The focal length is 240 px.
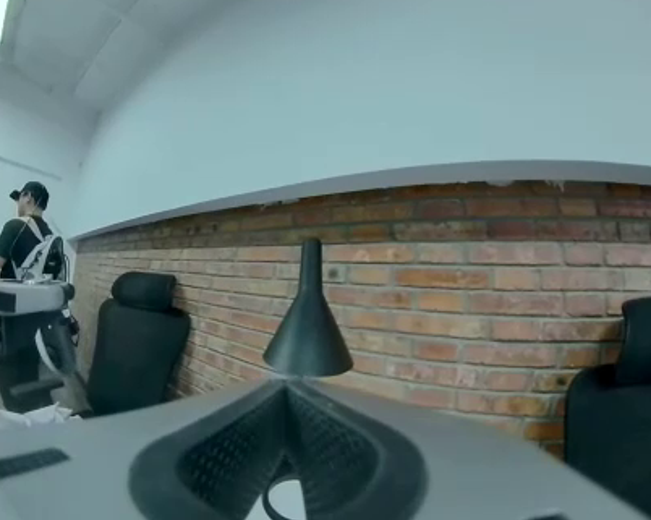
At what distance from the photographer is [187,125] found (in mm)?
969

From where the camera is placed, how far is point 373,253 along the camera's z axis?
67.5cm

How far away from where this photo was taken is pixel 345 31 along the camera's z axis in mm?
664

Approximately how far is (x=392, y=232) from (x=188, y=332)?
89.4cm

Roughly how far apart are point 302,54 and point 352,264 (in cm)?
77.8

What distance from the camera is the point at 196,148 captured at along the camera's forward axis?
888 mm

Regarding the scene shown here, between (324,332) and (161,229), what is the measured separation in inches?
48.59

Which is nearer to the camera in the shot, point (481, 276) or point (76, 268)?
point (481, 276)

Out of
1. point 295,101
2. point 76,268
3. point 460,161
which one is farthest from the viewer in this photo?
point 76,268

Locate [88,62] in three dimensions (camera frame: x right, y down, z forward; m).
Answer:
(-2.519, -2.235, 1.429)

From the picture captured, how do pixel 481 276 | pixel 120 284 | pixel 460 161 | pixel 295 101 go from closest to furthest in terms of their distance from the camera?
pixel 460 161 → pixel 481 276 → pixel 295 101 → pixel 120 284

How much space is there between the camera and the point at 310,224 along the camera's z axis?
2.525 ft

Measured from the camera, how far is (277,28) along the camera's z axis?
821 millimetres

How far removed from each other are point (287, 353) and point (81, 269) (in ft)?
9.68

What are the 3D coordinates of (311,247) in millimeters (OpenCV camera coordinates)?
(-28, -27, 513)

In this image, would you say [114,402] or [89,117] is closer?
[114,402]

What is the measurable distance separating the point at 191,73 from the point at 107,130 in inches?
68.29

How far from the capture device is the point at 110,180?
4.474ft

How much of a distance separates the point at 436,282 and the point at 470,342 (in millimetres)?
165

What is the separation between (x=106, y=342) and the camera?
0.82 meters

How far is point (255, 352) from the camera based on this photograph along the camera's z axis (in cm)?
76.7

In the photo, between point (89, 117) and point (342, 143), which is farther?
point (89, 117)

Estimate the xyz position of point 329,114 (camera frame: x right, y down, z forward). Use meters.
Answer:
(0.022, -0.416, 0.638)
